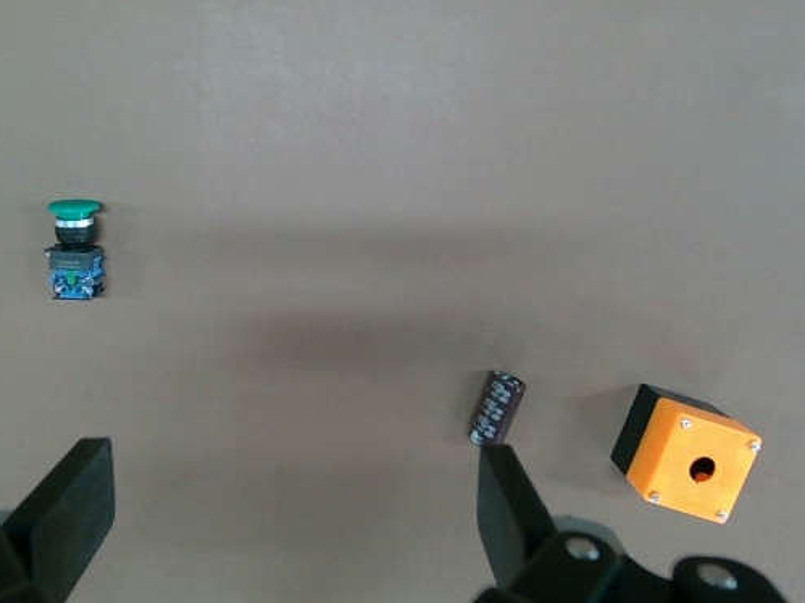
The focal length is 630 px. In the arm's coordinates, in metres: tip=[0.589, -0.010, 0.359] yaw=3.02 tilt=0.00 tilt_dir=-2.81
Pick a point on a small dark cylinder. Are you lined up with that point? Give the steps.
Small dark cylinder: at (497, 408)
Spot straight below the gripper: (324, 253)
Offset right in the image ≈ 0.143 m
Offset up in the image ≈ -0.130 m
Image right, in the arm's axes = (cos(yaw), sin(yaw)) = (cos(3.02), sin(3.02)) = (-0.993, 0.121)
Image up, in the arm's axes = (-sin(yaw), cos(yaw)) = (-0.121, -0.993)
Move = offset right × image right + offset up × image up = 0.143 × (-0.993, 0.121) + (-0.130) × (-0.121, -0.993) = (-0.126, 0.146) m
Goal = tip + move = (0.589, -0.010) + (-0.126, 0.146) = (0.463, 0.136) m
Distance to move = √((-0.126)² + 0.146²) = 0.193 m
Lined up (within 0.02 m)? 0.193 ≥ 0.02, so no
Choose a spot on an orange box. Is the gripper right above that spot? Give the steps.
Orange box: at (688, 452)
Spot straight below the gripper: (324, 253)
Offset right in the image ≈ 0.285 m
Offset up in the image ≈ -0.155 m
Image right, in the arm's axes = (cos(yaw), sin(yaw)) = (cos(3.02), sin(3.02)) = (-0.993, 0.121)
Image up, in the arm's axes = (-sin(yaw), cos(yaw)) = (-0.121, -0.993)
Move = offset right × image right + offset up × image up = 0.285 × (-0.993, 0.121) + (-0.155) × (-0.121, -0.993) = (-0.264, 0.188) m
Goal = tip + move = (0.589, -0.010) + (-0.264, 0.188) = (0.325, 0.178) m
Distance to move = √((-0.264)² + 0.188²) = 0.324 m
Lined up (within 0.02 m)? 0.324 ≥ 0.02, so no
